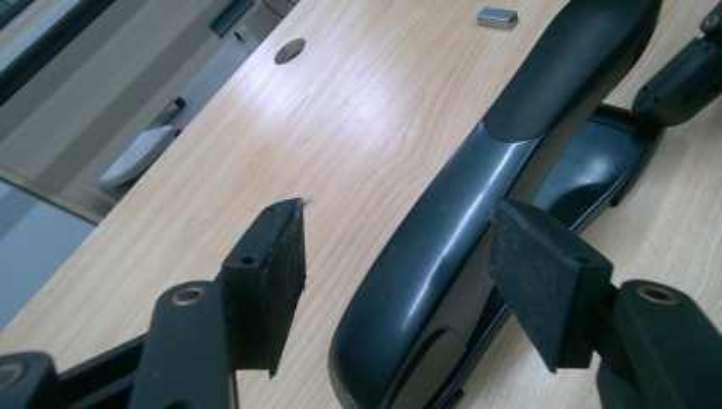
The offset in depth of point (x=29, y=97) relative to point (x=601, y=346) is 100.3 centimeters.
The offset in depth of point (x=276, y=162) relative to point (x=450, y=103) is 6.4 centimeters.
The offset in depth of point (x=19, y=172) relative to point (x=601, y=210) is 89.7 centimeters.
In this image, the depth of point (x=41, y=169) is roughly 113.7 centimeters.
A straight line from point (x=19, y=172) to point (x=29, y=97) would be 22.5 centimeters long.
